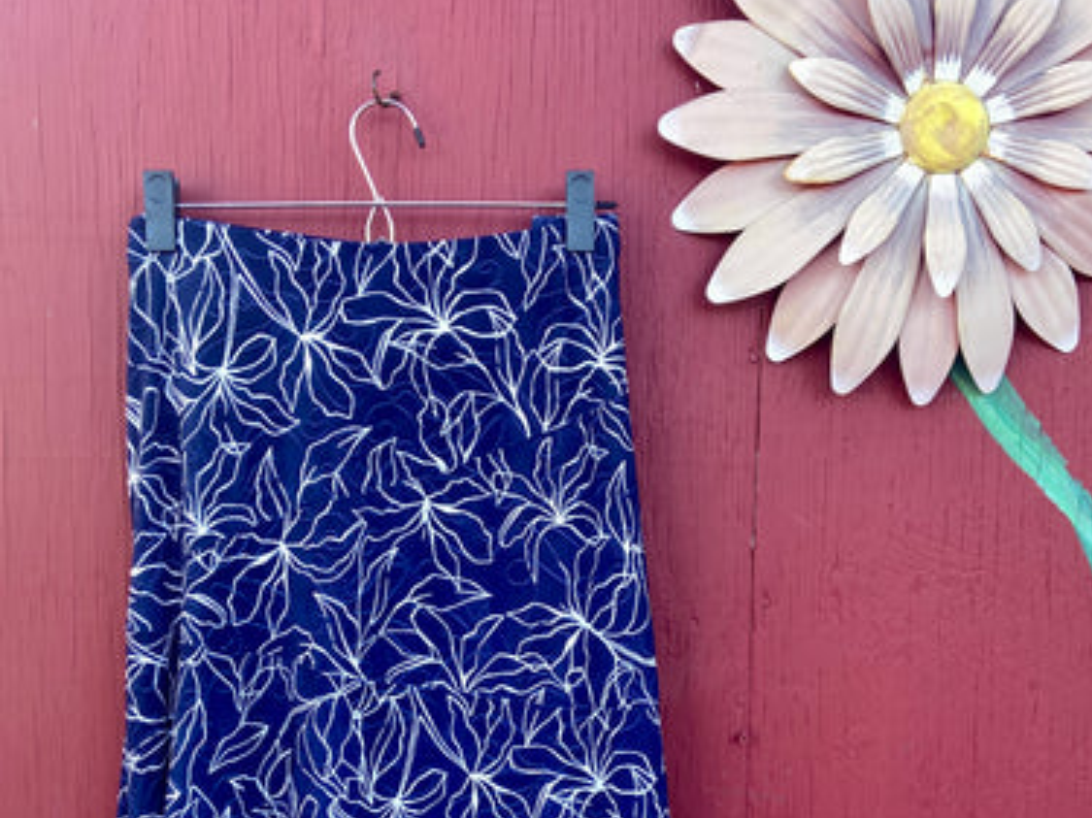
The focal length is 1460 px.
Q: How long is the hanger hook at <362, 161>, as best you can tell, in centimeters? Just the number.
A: 12.0
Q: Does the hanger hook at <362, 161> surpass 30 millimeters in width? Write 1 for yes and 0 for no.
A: 1
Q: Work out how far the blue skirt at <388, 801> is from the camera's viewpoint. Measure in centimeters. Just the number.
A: 99.8
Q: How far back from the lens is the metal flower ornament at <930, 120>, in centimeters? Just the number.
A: 104.8
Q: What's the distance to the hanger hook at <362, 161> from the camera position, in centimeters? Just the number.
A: 105.5
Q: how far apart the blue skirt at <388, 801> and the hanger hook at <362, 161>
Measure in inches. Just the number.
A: 18.0
